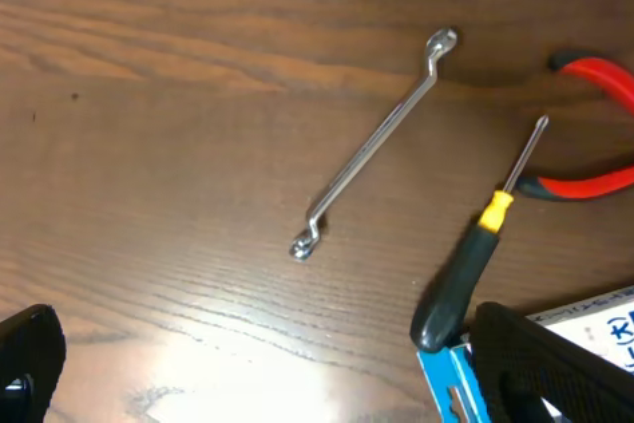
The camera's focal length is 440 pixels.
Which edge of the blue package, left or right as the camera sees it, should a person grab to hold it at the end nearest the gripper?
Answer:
left
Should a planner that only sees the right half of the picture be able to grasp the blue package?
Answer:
yes
